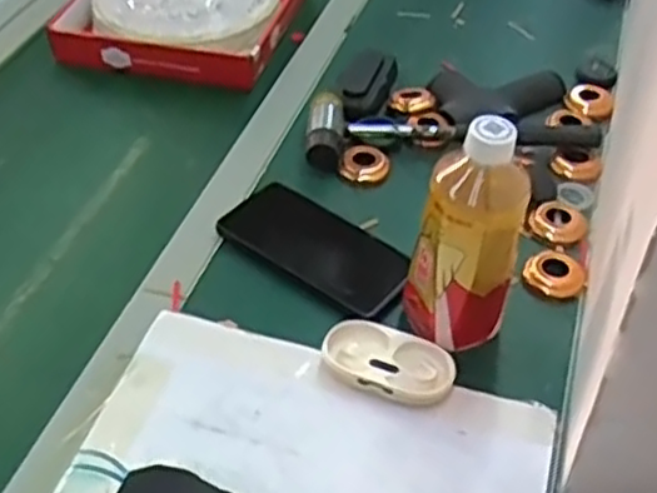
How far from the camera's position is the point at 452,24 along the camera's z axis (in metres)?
1.007

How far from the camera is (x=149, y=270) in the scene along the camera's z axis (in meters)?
0.721

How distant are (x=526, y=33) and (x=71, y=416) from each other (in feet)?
2.196

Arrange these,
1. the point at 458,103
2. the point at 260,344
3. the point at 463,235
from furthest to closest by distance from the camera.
the point at 458,103
the point at 260,344
the point at 463,235

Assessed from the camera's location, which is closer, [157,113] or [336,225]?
[336,225]

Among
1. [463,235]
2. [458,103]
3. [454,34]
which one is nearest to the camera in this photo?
[463,235]

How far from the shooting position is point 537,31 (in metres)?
0.993

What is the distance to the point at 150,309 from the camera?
2.224 feet

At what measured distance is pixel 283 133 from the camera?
2.637 feet

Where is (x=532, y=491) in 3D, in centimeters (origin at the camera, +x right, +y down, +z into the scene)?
(13.4, 16.1, 56.9)

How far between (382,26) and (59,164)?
0.408m

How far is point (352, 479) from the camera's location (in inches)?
22.54

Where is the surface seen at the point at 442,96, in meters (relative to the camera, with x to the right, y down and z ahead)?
(0.116, -0.152, 0.881)

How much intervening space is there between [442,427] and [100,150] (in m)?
0.425

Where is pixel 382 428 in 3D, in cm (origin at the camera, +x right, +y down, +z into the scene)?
(3.8, 12.7, 60.3)

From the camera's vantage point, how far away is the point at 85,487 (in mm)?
565

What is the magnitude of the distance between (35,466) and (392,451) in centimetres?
24.2

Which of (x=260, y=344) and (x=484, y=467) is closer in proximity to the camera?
(x=484, y=467)

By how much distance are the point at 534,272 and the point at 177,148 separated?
14.07 inches

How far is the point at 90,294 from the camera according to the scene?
0.705 m

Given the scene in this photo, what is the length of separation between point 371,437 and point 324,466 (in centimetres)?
4.0

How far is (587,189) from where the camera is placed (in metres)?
0.780

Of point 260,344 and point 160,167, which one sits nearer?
point 260,344
